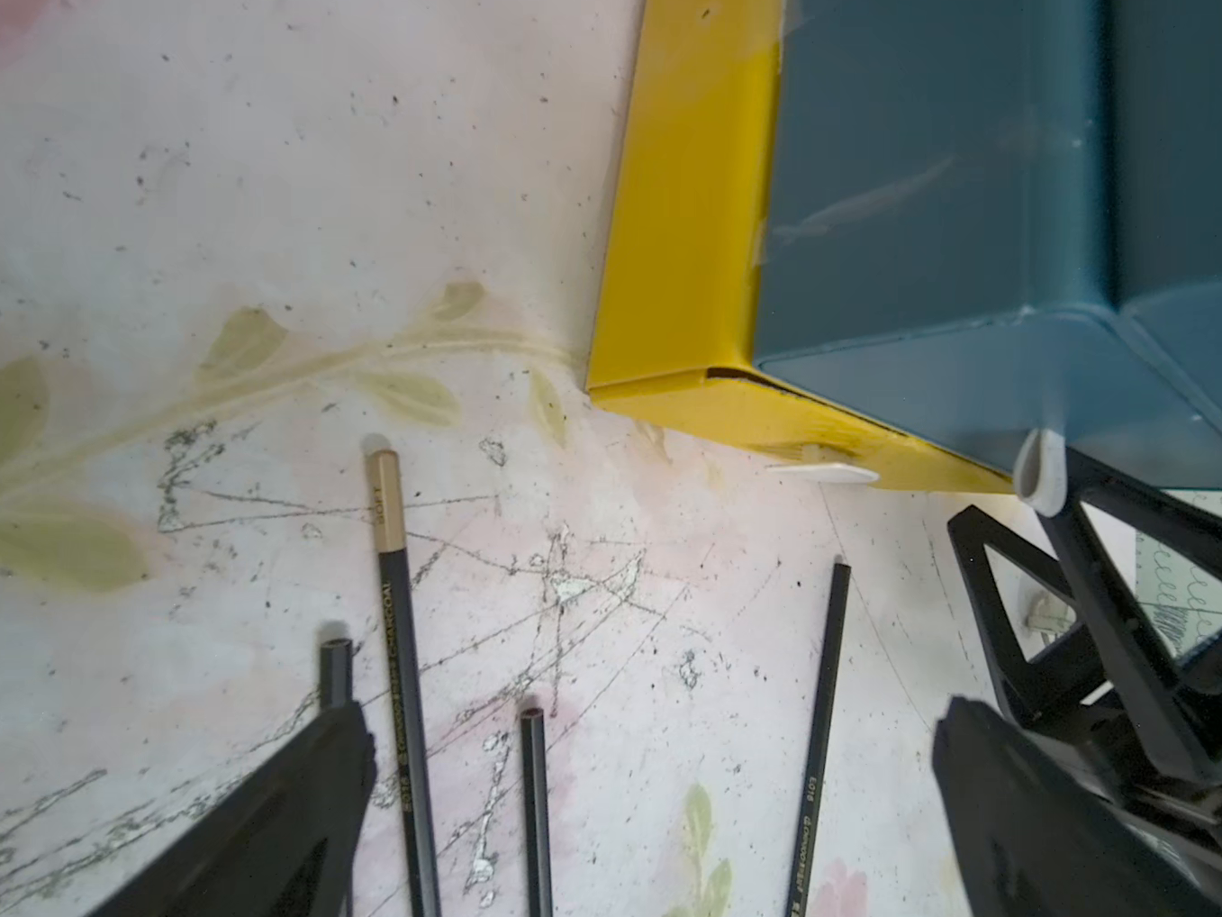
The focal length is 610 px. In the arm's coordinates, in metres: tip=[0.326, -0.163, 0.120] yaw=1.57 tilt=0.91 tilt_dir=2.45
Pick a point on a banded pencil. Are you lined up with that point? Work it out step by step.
Banded pencil: at (398, 621)
Spot straight below the gripper: (428, 641)
Gap right in the image ≈ -0.010 m
Gap up in the image ≈ 0.007 m
Image right, in the arm's axes = (cos(yaw), sin(yaw)) = (cos(1.57), sin(1.57)) = (0.001, 1.000)
Image up, in the arm's axes = (-sin(yaw), cos(yaw)) = (-1.000, 0.001)
Move = gap right * image right + gap up * image up = -0.010 * (0.001, 1.000) + 0.007 * (-1.000, 0.001) = (-0.007, -0.010) m
New position = tip + move = (0.326, -0.163) + (-0.007, -0.010) = (0.319, -0.173) m
Length of the move = sqrt((-0.007)^2 + (-0.010)^2) = 0.012 m
Lined up (within 0.02 m)? 0.012 < 0.02, so yes
